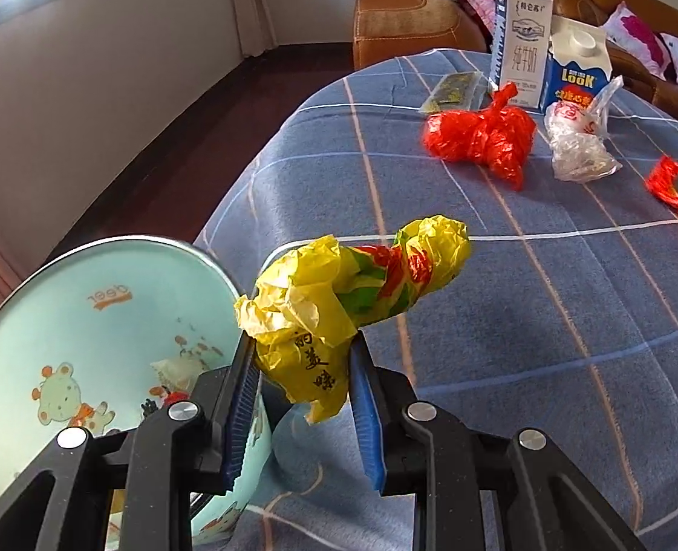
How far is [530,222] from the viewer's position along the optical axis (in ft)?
0.737

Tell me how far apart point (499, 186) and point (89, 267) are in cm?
31.4

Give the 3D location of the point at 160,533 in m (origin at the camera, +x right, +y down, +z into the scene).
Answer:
(-0.027, 0.042, 0.044)

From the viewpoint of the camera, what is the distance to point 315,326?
10.1cm

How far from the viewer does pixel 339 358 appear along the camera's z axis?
109 millimetres

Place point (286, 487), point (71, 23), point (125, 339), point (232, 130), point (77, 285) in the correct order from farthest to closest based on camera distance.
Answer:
point (232, 130) > point (71, 23) > point (125, 339) > point (77, 285) > point (286, 487)

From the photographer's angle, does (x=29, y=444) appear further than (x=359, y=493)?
Yes

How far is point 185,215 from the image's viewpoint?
4.130 ft

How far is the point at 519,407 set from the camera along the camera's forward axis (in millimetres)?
136

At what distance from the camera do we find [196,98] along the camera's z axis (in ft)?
5.682

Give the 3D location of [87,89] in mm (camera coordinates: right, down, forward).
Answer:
(-890, -659, 990)

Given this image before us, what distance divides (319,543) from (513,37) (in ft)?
1.446

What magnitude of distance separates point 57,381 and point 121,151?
52.23 inches

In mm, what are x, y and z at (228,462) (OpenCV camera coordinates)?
(-22, 40, 70)

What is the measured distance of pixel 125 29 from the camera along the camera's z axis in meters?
1.084

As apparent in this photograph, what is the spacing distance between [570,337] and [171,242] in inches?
9.58

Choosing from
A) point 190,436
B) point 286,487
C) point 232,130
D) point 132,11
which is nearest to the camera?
point 190,436

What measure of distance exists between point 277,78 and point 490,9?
1501 millimetres

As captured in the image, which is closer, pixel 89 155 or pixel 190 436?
pixel 190 436

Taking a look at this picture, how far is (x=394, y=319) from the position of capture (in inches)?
6.70

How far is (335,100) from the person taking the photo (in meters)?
0.337

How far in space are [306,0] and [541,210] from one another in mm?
2547

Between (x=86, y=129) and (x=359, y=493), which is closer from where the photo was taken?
(x=359, y=493)
